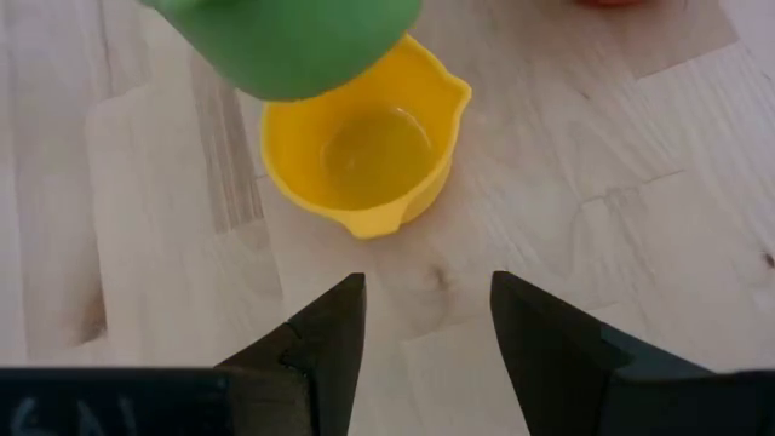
Query: How big is the gap between the gripper tips and the yellow cup?
a. 10cm
b. 6cm
Result: a
